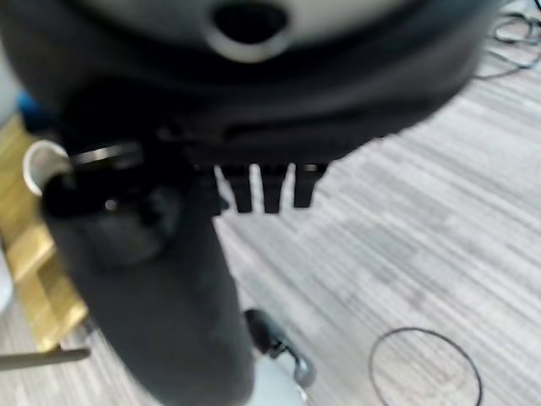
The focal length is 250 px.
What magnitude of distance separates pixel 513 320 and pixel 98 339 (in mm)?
934

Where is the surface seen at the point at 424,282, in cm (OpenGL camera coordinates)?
(30.7, -13.9, -50.4)

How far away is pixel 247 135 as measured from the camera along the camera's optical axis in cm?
6.1

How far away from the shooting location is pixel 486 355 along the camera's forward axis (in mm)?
438

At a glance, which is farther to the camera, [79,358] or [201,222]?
[79,358]

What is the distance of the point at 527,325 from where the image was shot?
43.4 centimetres

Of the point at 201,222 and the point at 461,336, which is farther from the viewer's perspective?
the point at 461,336

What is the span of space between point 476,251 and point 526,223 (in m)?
0.11

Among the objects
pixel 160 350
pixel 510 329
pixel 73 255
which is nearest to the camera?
pixel 73 255

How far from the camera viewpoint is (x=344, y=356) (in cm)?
50.1

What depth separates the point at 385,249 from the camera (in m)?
0.55

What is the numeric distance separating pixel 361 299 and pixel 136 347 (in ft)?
1.69

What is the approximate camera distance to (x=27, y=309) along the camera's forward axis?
62.2 centimetres

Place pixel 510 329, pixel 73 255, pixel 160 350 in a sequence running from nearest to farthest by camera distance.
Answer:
pixel 73 255 < pixel 160 350 < pixel 510 329

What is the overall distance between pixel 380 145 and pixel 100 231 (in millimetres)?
677

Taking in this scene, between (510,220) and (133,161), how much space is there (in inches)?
26.31

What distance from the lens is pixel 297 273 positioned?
582 millimetres

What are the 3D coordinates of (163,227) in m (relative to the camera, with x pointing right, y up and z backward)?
(-0.030, -0.004, -0.071)

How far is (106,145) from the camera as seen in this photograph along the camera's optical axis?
0.211 ft

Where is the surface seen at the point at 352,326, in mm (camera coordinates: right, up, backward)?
(168, -229, -513)

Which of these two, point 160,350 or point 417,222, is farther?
point 417,222

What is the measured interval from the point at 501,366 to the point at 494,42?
746mm

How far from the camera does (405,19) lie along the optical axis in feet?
0.16
